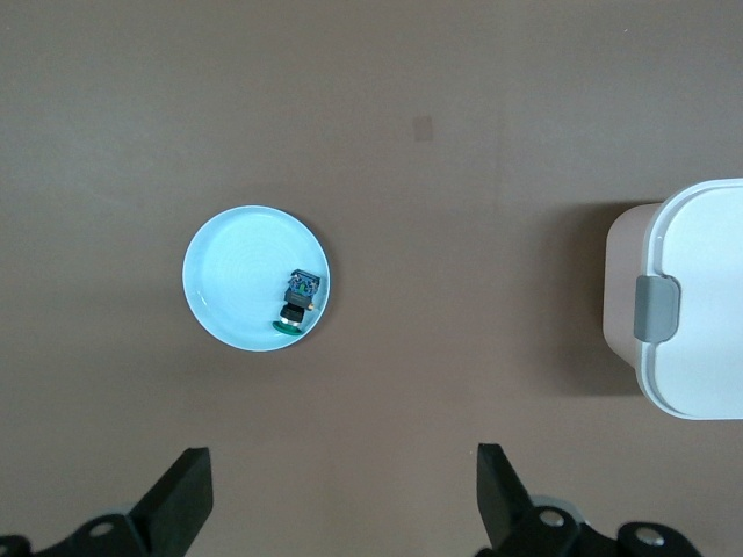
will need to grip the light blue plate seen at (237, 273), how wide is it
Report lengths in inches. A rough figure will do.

7 inches

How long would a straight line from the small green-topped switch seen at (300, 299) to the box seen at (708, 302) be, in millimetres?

427 millimetres

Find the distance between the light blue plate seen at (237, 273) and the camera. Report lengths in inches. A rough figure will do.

23 inches

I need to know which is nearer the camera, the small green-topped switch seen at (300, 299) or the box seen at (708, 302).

the box

